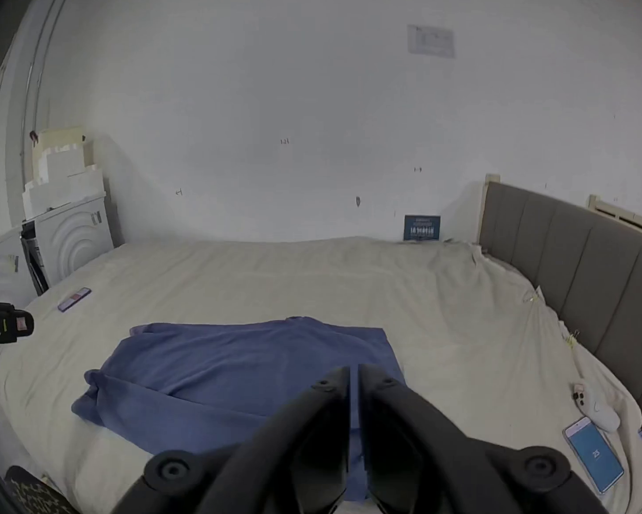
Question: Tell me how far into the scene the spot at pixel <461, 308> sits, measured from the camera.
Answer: ~55.6 cm

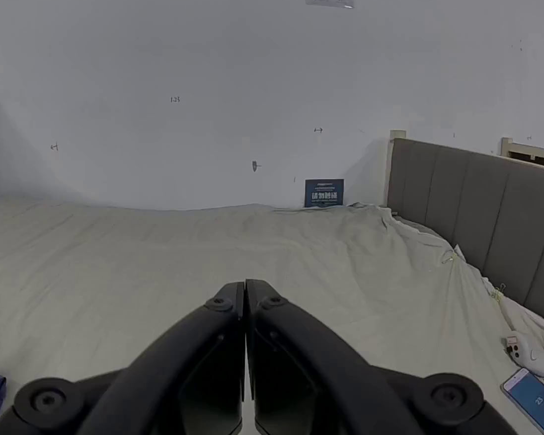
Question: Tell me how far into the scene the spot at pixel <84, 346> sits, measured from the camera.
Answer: ~40.3 cm

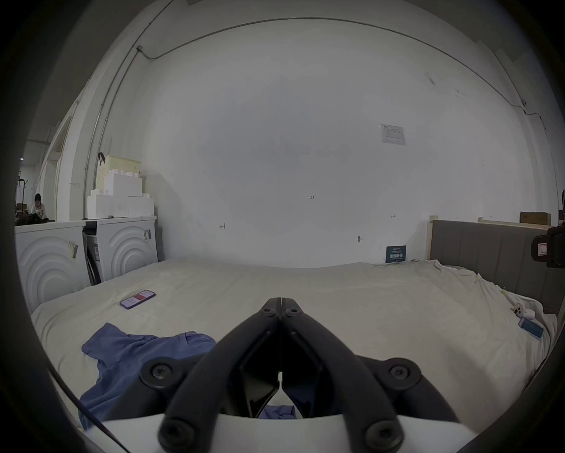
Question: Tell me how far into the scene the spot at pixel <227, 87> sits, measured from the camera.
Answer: ~114.0 cm

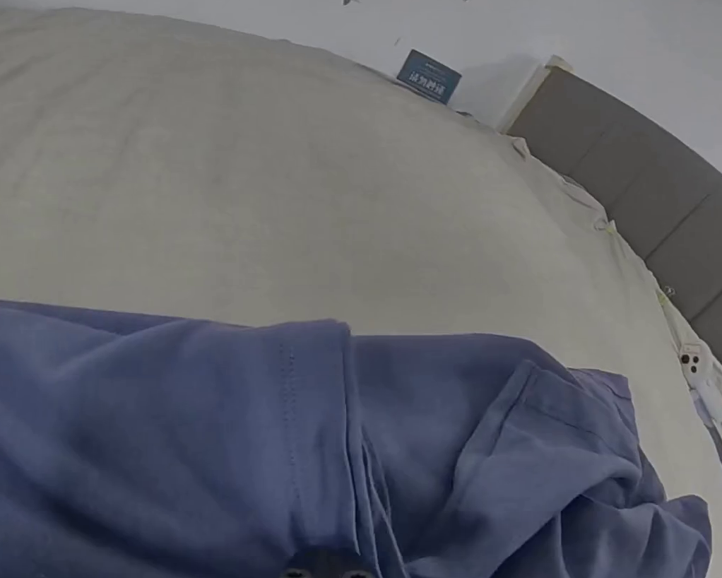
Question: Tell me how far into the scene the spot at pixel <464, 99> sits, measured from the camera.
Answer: ~115.6 cm

